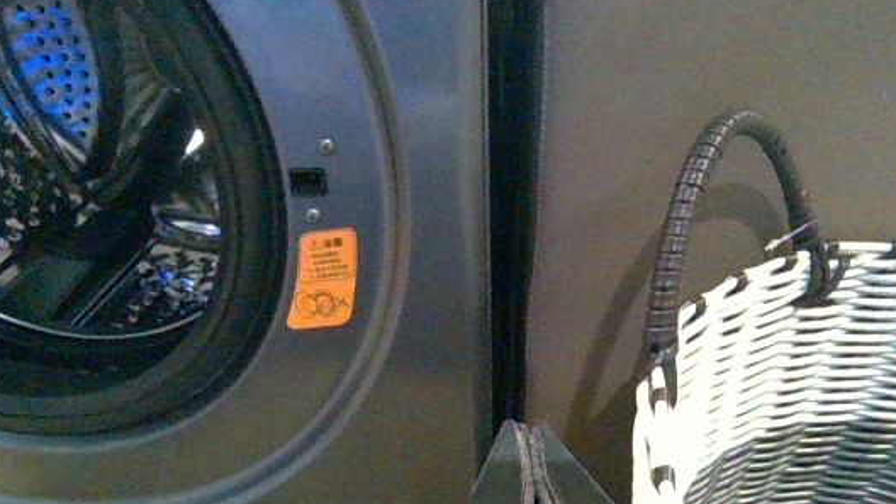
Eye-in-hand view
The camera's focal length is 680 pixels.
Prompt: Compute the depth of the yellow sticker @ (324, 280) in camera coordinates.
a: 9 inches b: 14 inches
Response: b

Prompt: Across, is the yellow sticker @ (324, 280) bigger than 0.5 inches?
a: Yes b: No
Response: a

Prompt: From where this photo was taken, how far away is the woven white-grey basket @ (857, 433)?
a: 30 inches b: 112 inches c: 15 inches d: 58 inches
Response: c

